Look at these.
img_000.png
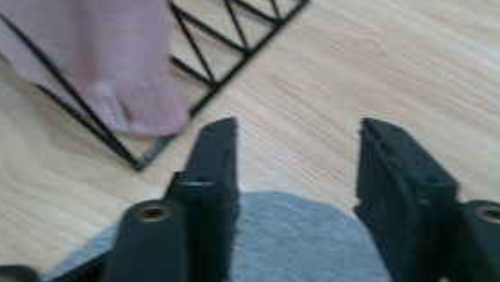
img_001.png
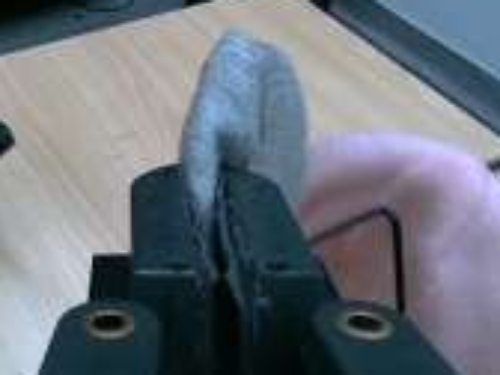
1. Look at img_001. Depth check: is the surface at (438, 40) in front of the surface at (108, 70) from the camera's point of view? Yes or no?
No.
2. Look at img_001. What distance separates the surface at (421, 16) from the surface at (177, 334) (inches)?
69.9
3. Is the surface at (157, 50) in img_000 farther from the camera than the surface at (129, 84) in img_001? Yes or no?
No.
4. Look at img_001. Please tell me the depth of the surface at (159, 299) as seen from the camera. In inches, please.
3.1
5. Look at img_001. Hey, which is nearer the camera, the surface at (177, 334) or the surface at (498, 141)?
surface at (177, 334)
